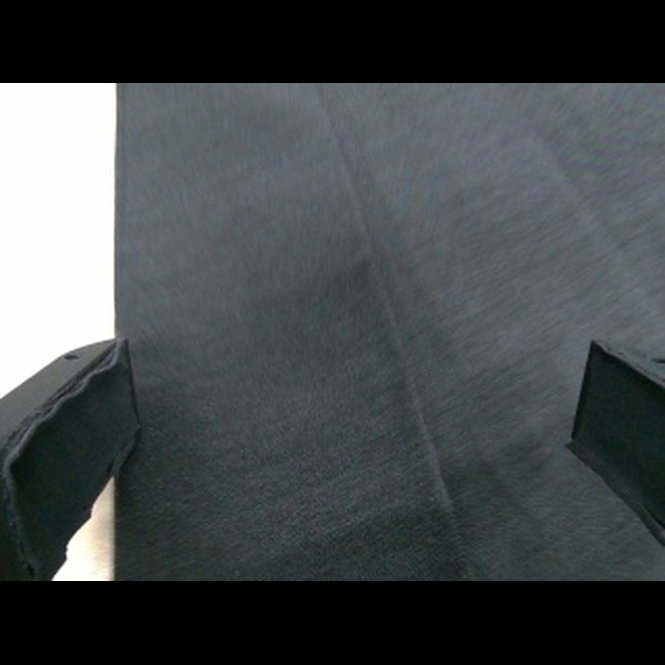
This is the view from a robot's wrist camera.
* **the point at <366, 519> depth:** 92 mm
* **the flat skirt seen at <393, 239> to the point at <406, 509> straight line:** 66 mm
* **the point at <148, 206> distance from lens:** 132 mm
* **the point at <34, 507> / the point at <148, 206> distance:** 95 mm
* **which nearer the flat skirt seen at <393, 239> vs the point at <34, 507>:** the point at <34, 507>
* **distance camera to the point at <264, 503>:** 93 mm
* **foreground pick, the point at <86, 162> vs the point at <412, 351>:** the point at <412, 351>
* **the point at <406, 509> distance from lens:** 93 mm
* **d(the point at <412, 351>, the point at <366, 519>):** 38 mm
